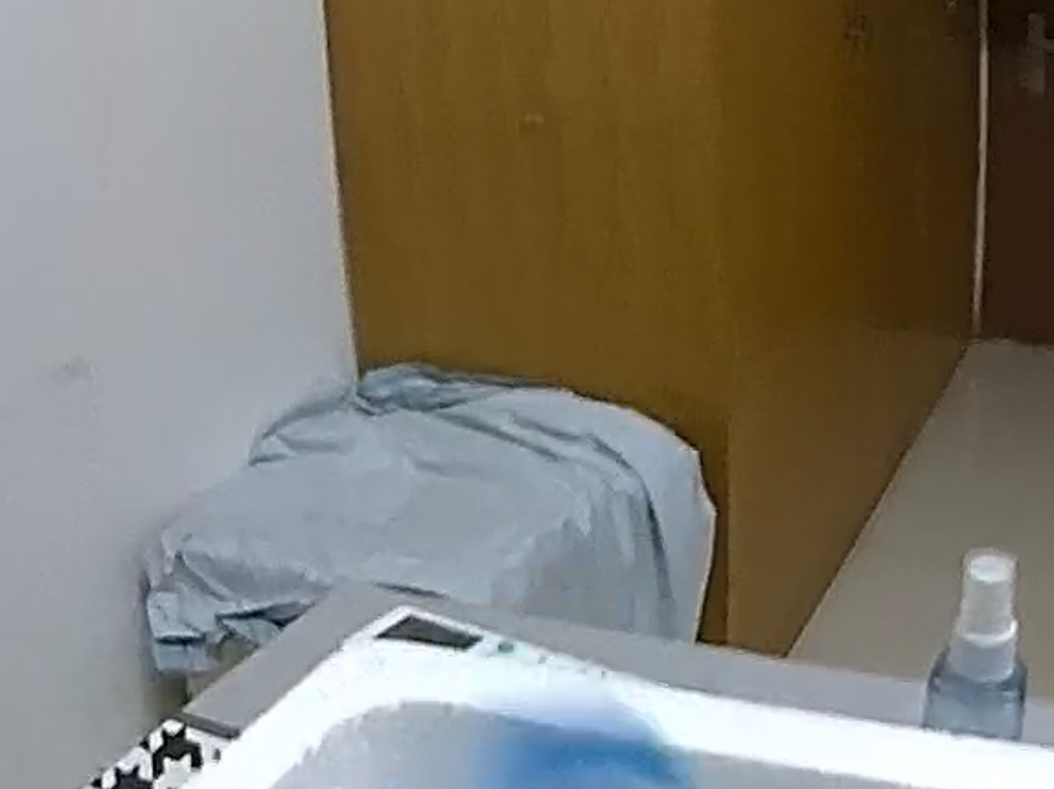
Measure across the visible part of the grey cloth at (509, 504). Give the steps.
Real size: about 68.8 cm
Endpoints: (166, 527), (706, 492)
Size in the image = sqrt((706 - 166)^2 + (527 - 492)^2) = 541 px
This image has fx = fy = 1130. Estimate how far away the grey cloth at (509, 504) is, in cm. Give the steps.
Distance from the camera = focal length * real size / size in the image = 1130 * 68.8 / 541 = 143.7 cm
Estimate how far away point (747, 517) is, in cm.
163.4
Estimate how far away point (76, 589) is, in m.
1.24
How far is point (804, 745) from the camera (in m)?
0.21
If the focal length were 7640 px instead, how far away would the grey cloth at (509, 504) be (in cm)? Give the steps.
Distance from the camera = focal length * real size / size in the image = 7640 * 68.8 / 541 = 971.6 cm
